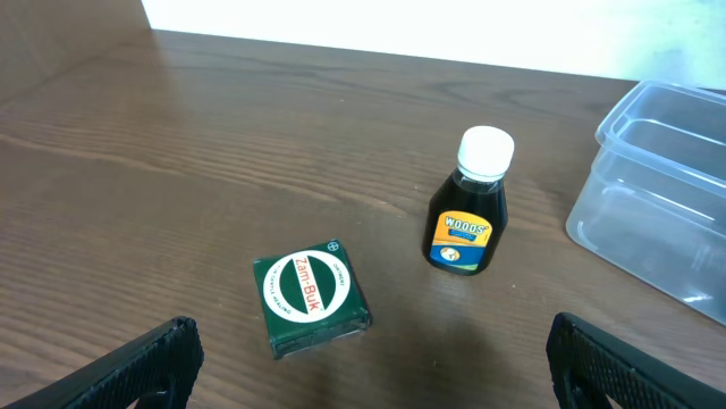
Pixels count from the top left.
> Could you tell me how far apart the surface at 401,55 and the surface at 313,131 really are? Tell me briefly.
9.9in or so.
> Could you tell me how far apart the surface at 237,213 and the surface at 549,383 really are? Tell me briefly.
10.5in or so.
> Could you tell me how far apart the surface at 258,341 and the surface at 19,42 really are? Tell me briefly.
20.6in or so.
> Which lies at the greater depth: the surface at 401,55 or the surface at 313,131? Answer in a sentence.
The farther one is the surface at 401,55.
> which of the surface at 83,385 and the surface at 549,383 does the camera see from farther away
Answer in a sentence.
That would be the surface at 549,383.
> Please tell me the depth of the surface at 258,341 as seen from the camera. Tell me briefly.
Looks like 9.5in.
> Relative to the surface at 237,213, how far back does the surface at 19,42 sit? Answer in a sentence.
I'd say 5.5in.
